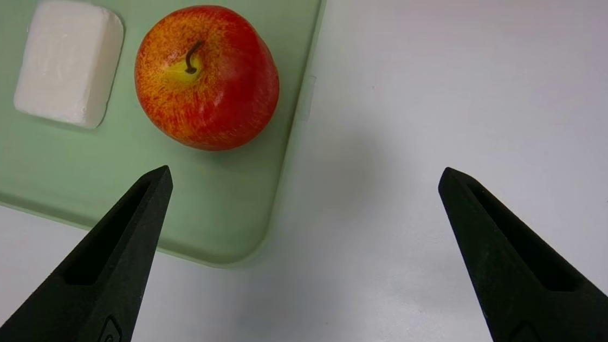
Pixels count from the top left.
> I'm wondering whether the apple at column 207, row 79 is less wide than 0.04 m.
Nope.
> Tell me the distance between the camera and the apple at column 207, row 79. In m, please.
0.177
